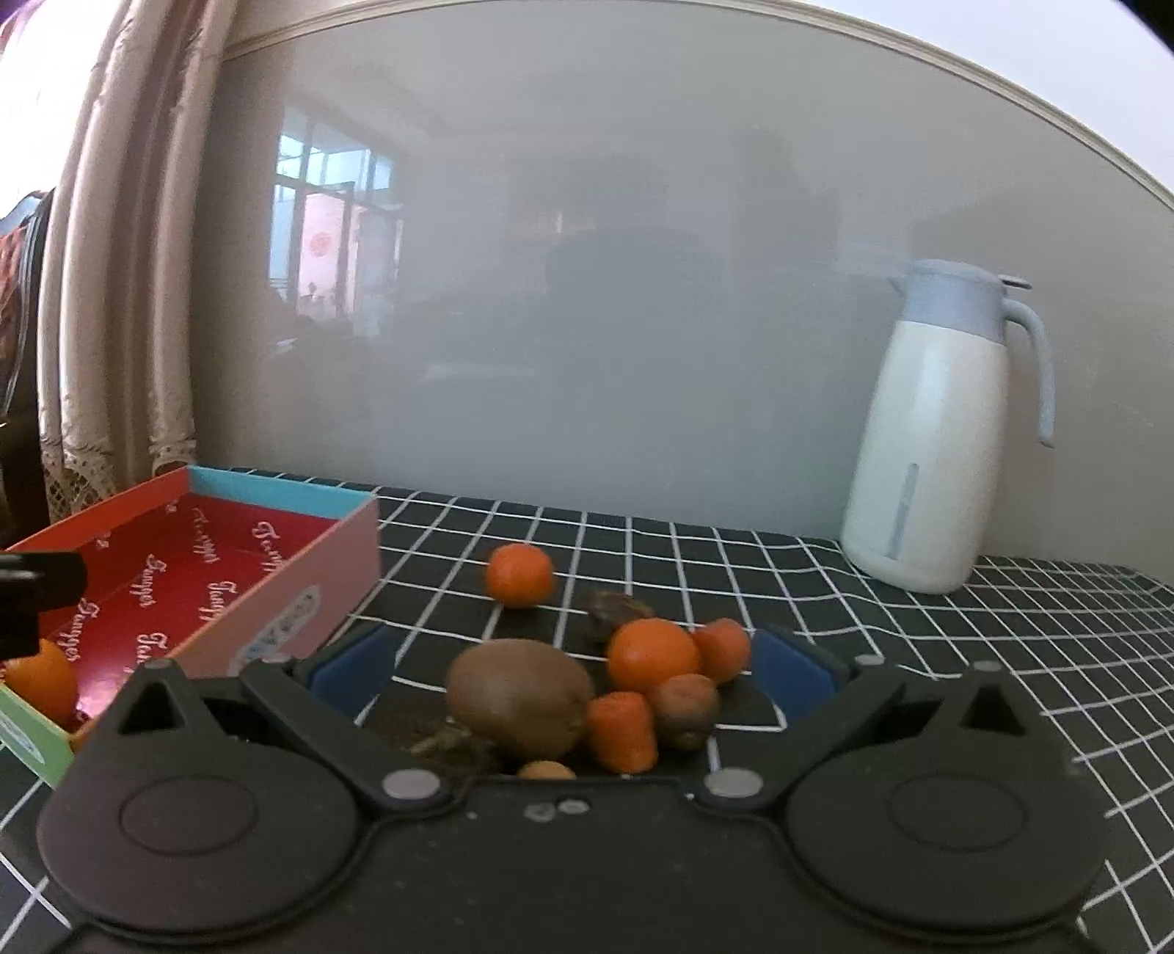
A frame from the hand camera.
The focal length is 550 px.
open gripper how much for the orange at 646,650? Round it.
4 cm
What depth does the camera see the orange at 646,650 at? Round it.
24 cm
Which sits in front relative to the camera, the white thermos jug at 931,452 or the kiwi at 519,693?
the kiwi
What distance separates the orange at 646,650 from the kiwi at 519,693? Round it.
7 cm
